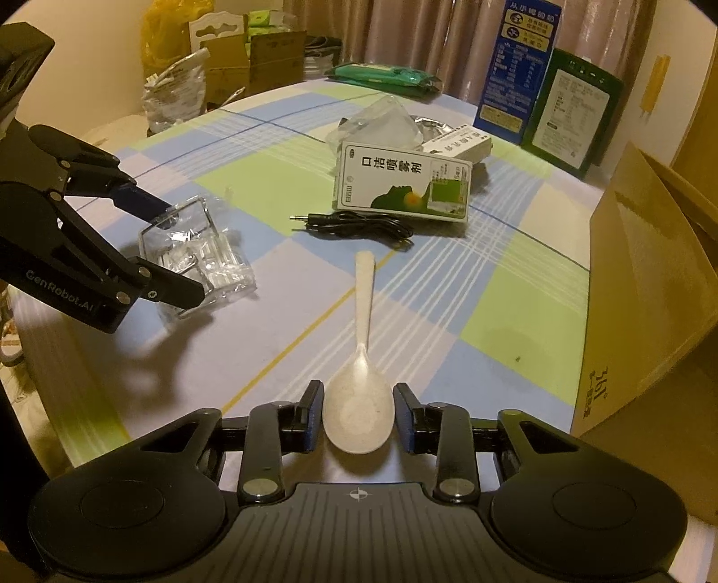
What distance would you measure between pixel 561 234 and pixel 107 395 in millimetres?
427

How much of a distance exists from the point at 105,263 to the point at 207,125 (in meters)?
0.395

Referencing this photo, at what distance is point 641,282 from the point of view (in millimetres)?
153

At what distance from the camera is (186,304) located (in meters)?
0.172

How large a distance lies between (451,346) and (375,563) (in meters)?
0.174

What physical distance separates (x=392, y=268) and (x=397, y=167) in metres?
0.084

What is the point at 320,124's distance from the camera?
421mm

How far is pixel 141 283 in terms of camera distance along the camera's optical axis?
0.435 feet

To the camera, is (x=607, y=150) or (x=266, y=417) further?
(x=607, y=150)

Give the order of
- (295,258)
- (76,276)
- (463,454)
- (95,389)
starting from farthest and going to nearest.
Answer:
(295,258) > (95,389) > (76,276) > (463,454)

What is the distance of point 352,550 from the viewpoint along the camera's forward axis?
4.2cm

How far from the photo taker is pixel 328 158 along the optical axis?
0.351 meters

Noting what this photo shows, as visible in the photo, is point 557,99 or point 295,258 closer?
point 295,258

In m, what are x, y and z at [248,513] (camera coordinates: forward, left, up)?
(0.049, 0.019, -0.036)

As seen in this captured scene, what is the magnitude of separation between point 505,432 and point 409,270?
0.583 feet

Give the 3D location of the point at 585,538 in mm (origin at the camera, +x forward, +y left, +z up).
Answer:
(36, -38, -38)

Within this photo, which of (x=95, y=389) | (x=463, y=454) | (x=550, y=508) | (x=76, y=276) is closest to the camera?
(x=550, y=508)

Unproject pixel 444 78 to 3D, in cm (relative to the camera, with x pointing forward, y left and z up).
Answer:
(119.7, -38.8, 102.4)

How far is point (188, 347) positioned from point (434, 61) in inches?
61.53

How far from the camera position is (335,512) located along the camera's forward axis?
0.051m

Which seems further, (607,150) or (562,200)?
(607,150)

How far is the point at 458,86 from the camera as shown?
121.7 centimetres

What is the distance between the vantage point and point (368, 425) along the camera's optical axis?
13.6 cm
